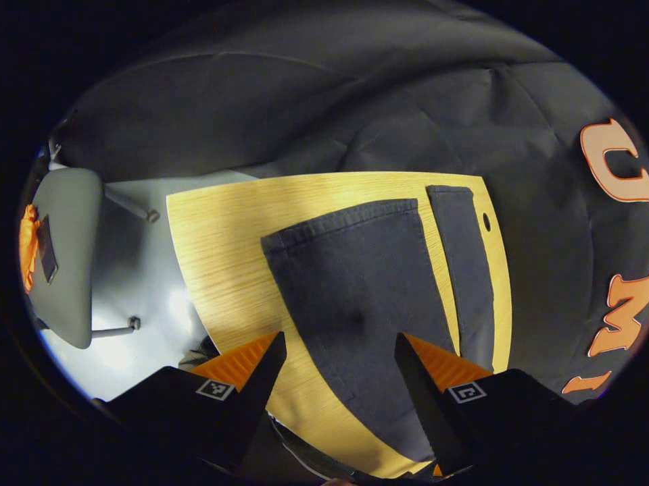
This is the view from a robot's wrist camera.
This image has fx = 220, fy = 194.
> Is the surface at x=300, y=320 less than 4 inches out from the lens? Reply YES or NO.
NO
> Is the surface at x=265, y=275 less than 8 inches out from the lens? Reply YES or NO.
YES
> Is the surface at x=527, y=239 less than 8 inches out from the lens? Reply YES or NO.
NO
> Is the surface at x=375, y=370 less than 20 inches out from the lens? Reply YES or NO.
YES
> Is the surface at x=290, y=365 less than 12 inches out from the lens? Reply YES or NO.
YES
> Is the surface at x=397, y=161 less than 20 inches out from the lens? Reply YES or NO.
NO
